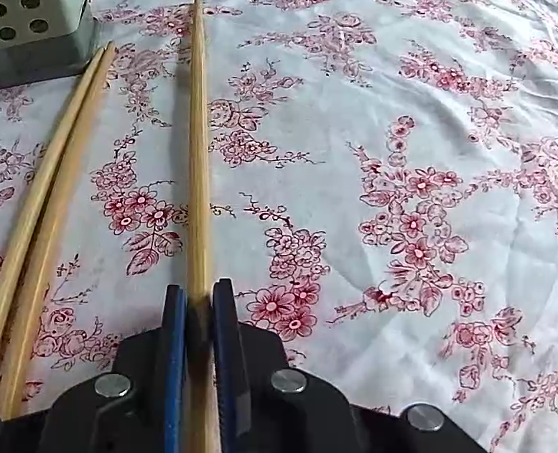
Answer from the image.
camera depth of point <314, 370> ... 5 in
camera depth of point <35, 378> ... 4 in
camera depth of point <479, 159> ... 7 in
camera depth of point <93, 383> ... 3 in
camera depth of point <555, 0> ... 12 in
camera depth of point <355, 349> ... 5 in
